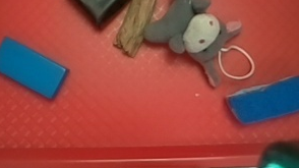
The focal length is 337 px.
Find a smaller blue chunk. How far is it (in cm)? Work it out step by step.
Location: (272, 99)
Edge pixels: (267, 84), (277, 117)
Apparent size = sqrt((277 - 267)^2 + (117 - 84)^2) = 34 px
Real size: about 2.8 cm
Depth = focal length * real size / apparent size = 337 * 2.8 / 34 = 27.8 cm
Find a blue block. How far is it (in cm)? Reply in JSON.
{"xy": [31, 67], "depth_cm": 27.9}
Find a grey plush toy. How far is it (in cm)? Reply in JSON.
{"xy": [193, 27], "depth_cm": 27.1}
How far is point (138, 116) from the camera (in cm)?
28.3
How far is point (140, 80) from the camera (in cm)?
28.6
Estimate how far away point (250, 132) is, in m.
0.281
